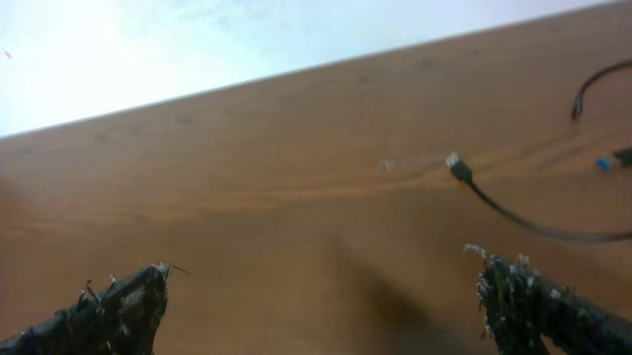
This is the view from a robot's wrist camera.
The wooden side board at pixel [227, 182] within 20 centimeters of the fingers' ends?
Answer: No
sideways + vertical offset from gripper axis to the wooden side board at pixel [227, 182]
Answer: 11.1 centimeters to the left, 10.7 centimeters down
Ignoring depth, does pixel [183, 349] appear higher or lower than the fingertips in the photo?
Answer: Lower
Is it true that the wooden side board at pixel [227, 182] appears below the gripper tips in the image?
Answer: No
